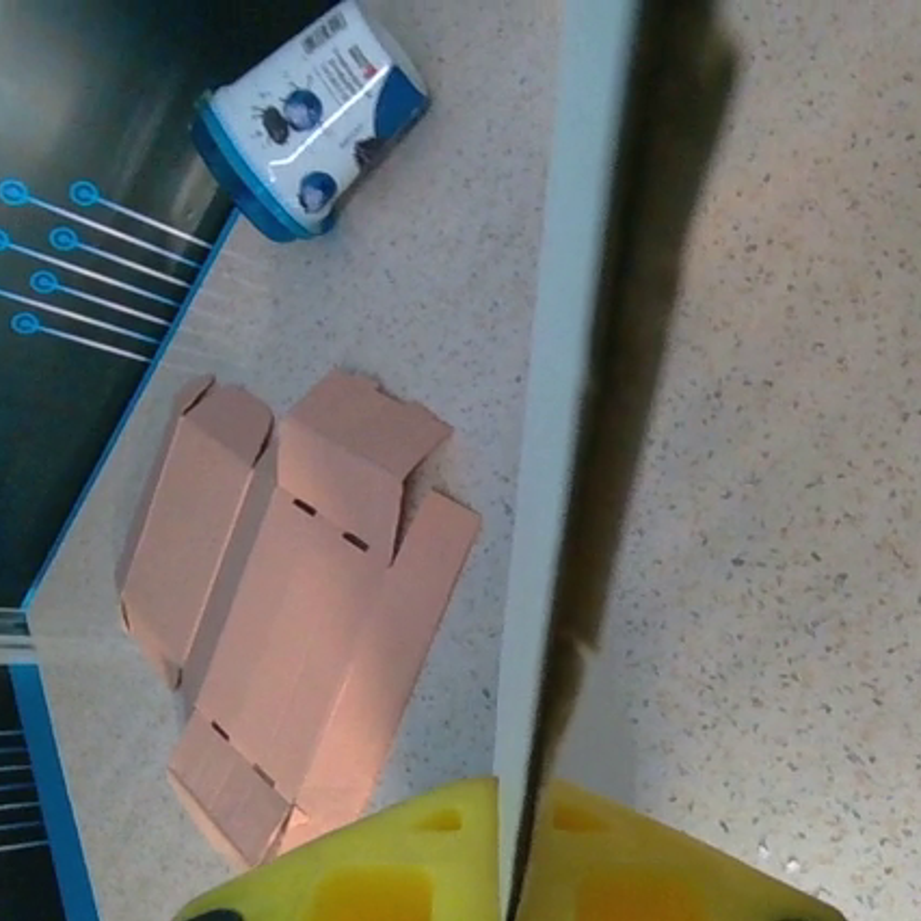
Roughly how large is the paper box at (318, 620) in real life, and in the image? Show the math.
Real size ≈ 26.5 cm
Opposite edges: (228, 845), (406, 404)
Size in pixels = sqrt((406 - 228)^2 + (845 - 404)^2) = 476 px
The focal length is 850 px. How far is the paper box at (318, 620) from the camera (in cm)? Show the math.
Depth = focal length * real size / size in pixels = 850 * 26.5 / 476 = 47.3 cm
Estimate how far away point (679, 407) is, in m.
0.342
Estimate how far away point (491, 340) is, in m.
0.417
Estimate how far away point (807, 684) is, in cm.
29.4
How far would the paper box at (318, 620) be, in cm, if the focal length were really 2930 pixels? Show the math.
Depth = focal length * real size / size in pixels = 2930 * 26.5 / 476 = 163.1 cm
